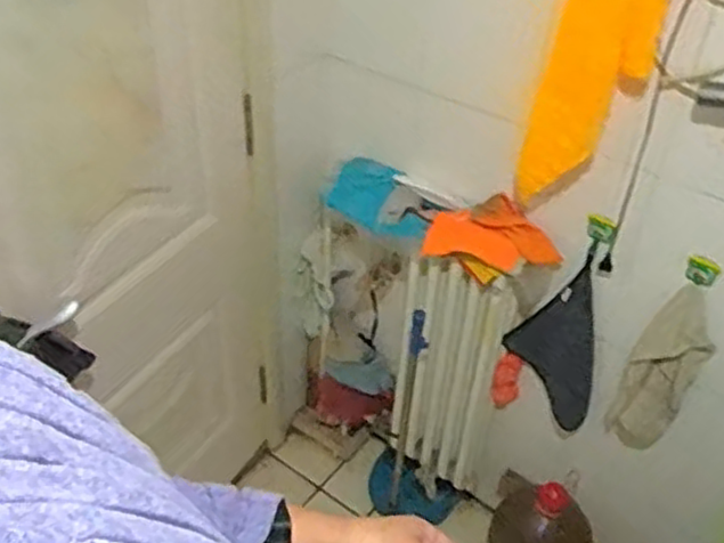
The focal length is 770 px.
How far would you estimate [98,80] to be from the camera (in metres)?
1.16

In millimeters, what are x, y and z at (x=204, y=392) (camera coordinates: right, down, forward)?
(-372, 287, 1822)

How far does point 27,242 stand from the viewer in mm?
1238

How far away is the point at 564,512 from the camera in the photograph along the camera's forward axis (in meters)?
1.77

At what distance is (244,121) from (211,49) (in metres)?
0.18

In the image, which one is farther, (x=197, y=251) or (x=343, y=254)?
(x=343, y=254)

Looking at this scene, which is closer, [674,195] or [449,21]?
[674,195]

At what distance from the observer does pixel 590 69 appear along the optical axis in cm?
128.0

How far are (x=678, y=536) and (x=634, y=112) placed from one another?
103.4 cm

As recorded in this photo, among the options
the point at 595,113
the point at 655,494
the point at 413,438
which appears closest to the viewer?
the point at 595,113

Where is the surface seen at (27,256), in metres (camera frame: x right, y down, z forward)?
(-0.543, -0.025, 1.246)

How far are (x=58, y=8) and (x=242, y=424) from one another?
123.5 centimetres

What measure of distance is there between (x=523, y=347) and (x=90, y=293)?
922 millimetres

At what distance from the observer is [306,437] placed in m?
2.32

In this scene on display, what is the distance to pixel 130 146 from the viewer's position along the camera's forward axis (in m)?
1.26

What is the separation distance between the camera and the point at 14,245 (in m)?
1.23

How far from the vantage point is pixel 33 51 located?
42.28 inches

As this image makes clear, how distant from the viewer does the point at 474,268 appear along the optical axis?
1558 millimetres

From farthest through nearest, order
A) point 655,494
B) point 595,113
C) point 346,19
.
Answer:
1. point 655,494
2. point 346,19
3. point 595,113

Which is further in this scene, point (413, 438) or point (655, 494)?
point (413, 438)

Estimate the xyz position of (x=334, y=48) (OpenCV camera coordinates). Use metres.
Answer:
(-0.055, -0.448, 1.555)

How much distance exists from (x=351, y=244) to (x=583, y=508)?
838 mm

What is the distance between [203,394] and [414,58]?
0.90m
